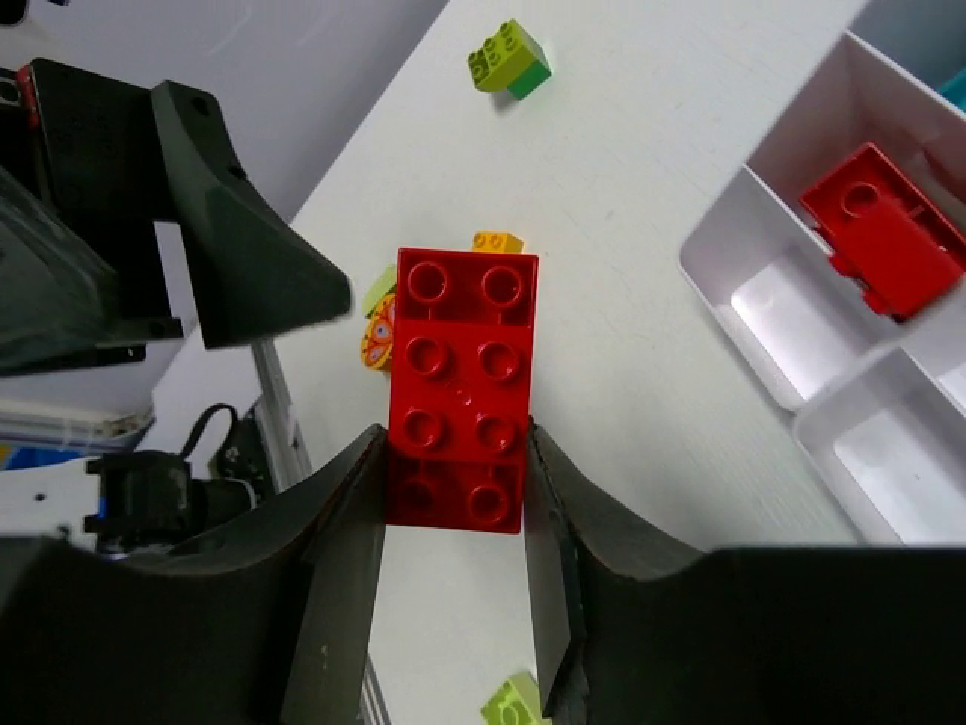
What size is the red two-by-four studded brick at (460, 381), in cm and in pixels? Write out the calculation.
Actual size ≈ 6.1 cm
Edges: (451, 527), (468, 253)
Size in pixels = √((468 − 451)² + (527 − 253)²) = 275 px
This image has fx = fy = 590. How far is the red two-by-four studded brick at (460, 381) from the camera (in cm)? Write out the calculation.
Depth = focal length × actual size / size in pixels = 590 × 6.1 / 275 = 13.1 cm
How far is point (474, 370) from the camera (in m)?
0.13
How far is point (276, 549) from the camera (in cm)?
7.2
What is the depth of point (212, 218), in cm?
20.6
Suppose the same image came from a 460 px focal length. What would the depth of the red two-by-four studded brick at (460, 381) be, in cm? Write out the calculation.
Depth = focal length × actual size / size in pixels = 460 × 6.1 / 275 = 10.2 cm
